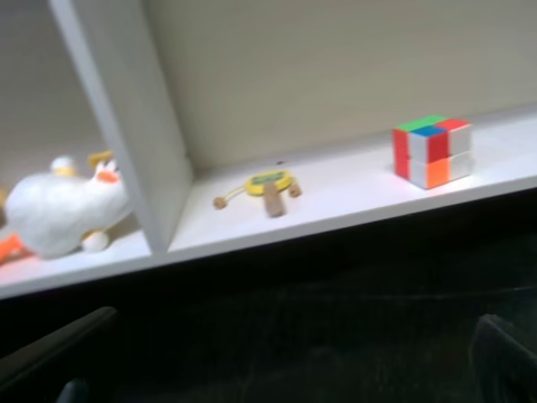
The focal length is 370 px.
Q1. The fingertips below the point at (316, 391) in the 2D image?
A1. no

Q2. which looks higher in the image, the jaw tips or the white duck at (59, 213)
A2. the white duck at (59, 213)

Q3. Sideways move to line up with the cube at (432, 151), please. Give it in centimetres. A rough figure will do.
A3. right 11 cm

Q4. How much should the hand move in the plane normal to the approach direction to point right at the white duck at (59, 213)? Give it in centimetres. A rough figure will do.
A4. left 21 cm / down 8 cm

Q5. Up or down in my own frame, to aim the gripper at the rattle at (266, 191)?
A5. down

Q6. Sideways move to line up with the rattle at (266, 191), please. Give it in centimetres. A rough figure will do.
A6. left 4 cm

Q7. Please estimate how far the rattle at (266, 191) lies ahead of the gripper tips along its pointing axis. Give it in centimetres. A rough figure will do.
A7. 25 cm

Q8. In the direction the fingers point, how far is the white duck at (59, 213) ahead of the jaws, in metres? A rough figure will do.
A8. 0.20 m

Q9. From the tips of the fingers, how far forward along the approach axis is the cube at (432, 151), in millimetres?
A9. 220 mm

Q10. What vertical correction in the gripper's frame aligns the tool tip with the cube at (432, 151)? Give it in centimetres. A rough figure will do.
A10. down 3 cm

